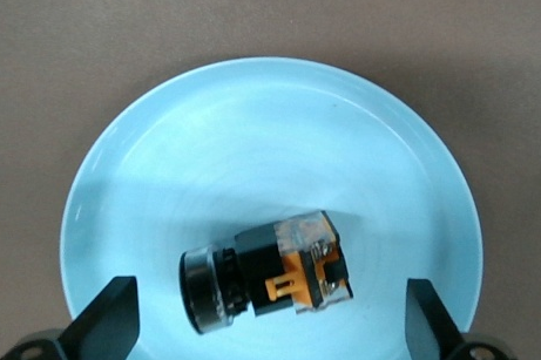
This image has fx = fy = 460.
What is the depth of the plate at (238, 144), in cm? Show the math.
Real span ≈ 17.9 cm
Opposite edges: (61, 232), (479, 232)
Span in pixels = 479 - 61 = 418 px
Distance from the camera = focal length · real span / span in pixels = 460 · 17.9 / 418 = 19.7 cm
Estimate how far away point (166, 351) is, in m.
0.218
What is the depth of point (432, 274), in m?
0.211
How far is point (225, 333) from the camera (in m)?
0.218
